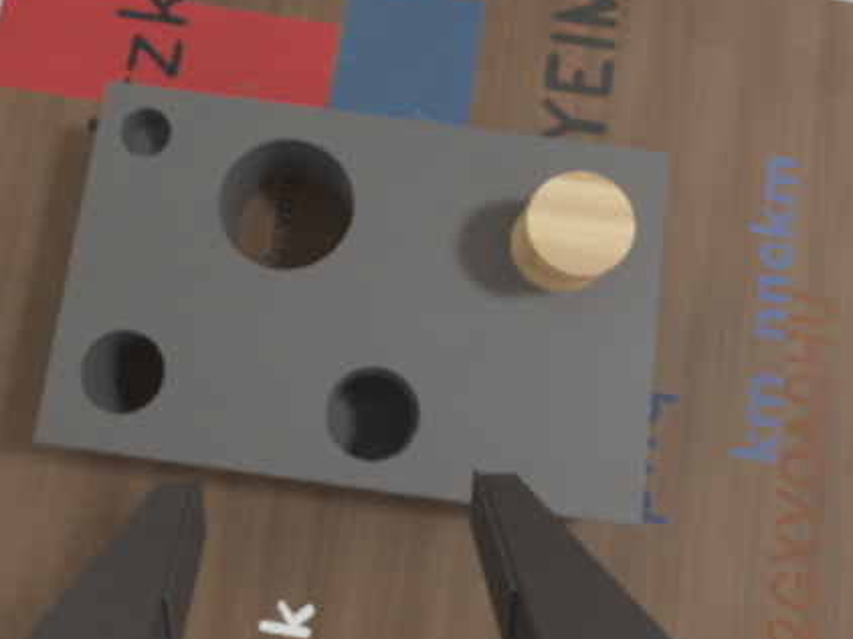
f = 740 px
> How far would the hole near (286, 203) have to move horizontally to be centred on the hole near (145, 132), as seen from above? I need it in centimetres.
4 centimeters
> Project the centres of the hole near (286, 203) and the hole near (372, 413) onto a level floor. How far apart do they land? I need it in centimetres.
5 centimeters
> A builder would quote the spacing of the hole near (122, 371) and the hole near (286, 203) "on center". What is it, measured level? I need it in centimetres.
5 centimeters
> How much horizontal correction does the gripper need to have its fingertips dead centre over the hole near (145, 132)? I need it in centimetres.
9 centimeters
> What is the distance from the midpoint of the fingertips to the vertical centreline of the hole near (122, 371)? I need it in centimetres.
5 centimeters
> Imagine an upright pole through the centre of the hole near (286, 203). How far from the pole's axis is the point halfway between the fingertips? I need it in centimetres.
6 centimeters
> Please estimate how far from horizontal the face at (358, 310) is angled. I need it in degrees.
0 degrees
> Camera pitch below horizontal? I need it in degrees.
79 degrees
